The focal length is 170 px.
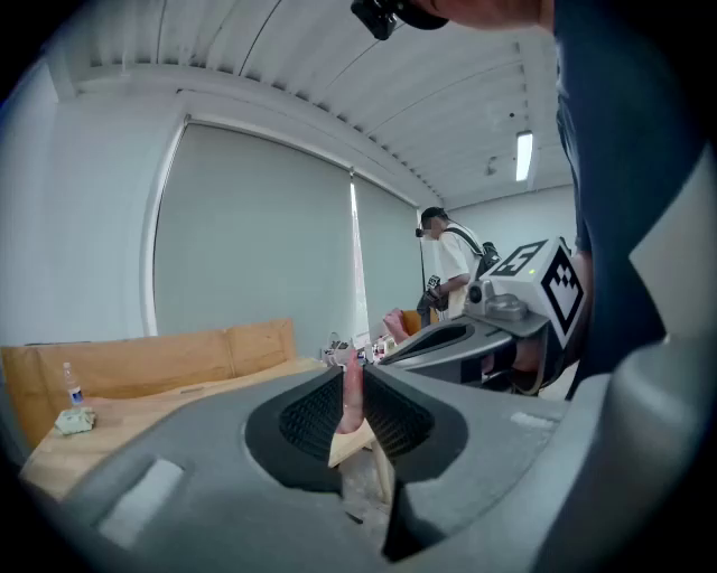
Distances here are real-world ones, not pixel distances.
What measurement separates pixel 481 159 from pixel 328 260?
289.4cm

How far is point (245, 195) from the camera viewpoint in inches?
42.71

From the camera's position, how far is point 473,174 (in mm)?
2401

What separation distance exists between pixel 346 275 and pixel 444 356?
5.648ft

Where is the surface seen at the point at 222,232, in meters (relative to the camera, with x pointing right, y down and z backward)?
(-0.940, -0.370, -0.968)

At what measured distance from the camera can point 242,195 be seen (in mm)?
1067

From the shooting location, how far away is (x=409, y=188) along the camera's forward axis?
271.9cm

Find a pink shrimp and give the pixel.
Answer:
(352, 395)

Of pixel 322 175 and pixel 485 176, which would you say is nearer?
pixel 322 175

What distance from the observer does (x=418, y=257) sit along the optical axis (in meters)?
3.082

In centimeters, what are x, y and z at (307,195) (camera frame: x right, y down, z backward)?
(-48.3, -87.4, -149.2)

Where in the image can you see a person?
(450,264)

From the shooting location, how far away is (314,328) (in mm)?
1477

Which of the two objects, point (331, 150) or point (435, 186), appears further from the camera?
point (435, 186)

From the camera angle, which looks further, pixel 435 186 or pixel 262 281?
pixel 435 186

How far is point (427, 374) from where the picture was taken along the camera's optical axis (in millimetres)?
98

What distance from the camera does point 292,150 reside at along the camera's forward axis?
1.374 meters

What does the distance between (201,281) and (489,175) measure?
4228 mm

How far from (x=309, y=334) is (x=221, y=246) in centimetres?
99.1
